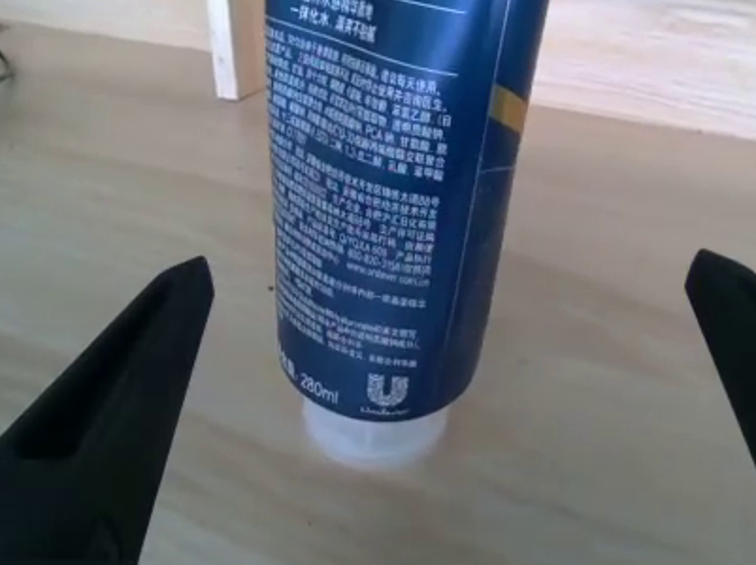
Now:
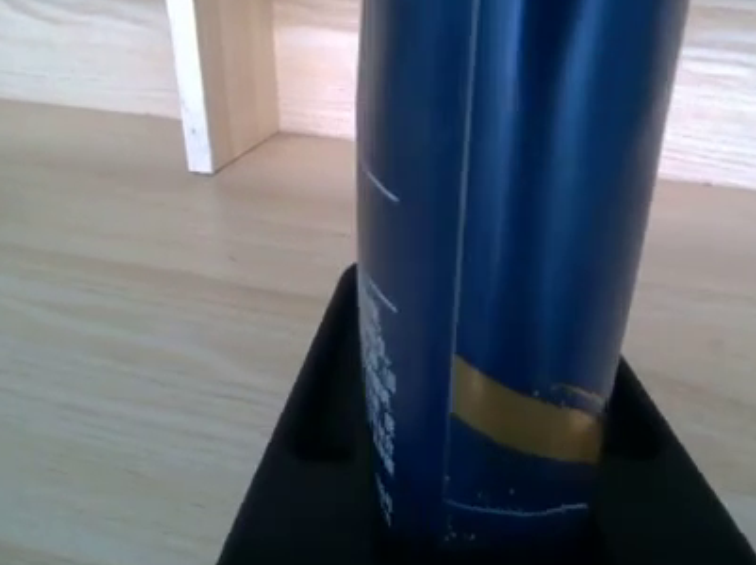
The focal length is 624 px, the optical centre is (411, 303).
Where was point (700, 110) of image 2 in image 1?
[693, 57]
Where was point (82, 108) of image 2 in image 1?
[135, 40]
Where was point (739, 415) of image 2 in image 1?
[646, 314]
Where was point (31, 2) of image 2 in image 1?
out of view
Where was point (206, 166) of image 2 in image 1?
[232, 93]
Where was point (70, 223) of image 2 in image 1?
[111, 134]
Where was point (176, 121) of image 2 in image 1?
[208, 53]
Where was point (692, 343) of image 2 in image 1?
[627, 259]
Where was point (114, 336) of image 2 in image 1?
[133, 219]
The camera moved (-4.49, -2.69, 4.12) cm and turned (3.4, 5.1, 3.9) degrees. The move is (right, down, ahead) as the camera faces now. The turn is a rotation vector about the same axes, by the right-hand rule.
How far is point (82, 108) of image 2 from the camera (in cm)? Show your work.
In image 1: (135, 40)
Lens distortion: small
Corrected for the turn = (135, 40) rotated by (-3.4, -5.1, -3.9) degrees = (56, 93)
Shift in x = 56 − 82 = -26 px
Pixels from centre = 56 − 411 = -355 px
Depth = (focal length × move right − pixels from centre × move ahead) / shift = (624 × (-4.49) − (-355) × 4.12) / (-26) = (-2801.76 − (-1462.6)) / (-26) = -1339.16 / (-26) = 51.5 cm
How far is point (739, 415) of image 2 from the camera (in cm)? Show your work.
In image 1: (646, 314)
Lens distortion: small
Corrected for the turn = (646, 314) rotated by (-3.4, -5.1, -3.9) degrees = (586, 337)
Shift in x = 586 − 739 = -153 px
Pixels from centre = 586 − 411 = 175 px
Depth = (focal length × move right − pixels from centre × move ahead) / shift = (624 × (-4.49) − 175 × 4.12) / (-153) = (-2801.76 − 721) / (-153) = -3522.76 / (-153) = 23.0 cm
